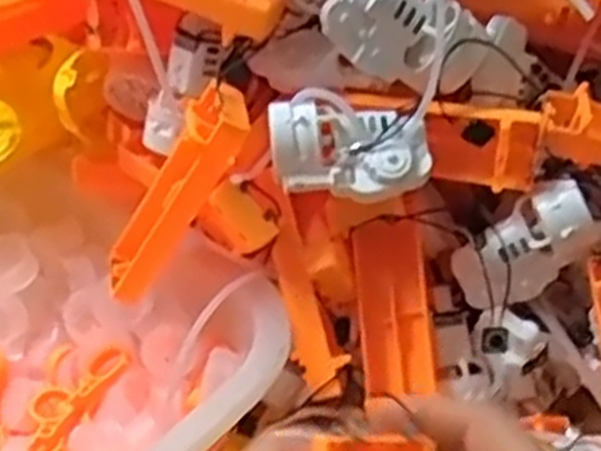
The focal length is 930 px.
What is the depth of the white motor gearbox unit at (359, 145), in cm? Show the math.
Opposite edges: (269, 136), (432, 158)
Real size ≈ 7.2 cm
Size in the image = √((432 - 269)² + (158 - 136)²) = 164 px
Depth = focal length × real size / size in the image = 930 × 7.2 / 164 = 40.8 cm
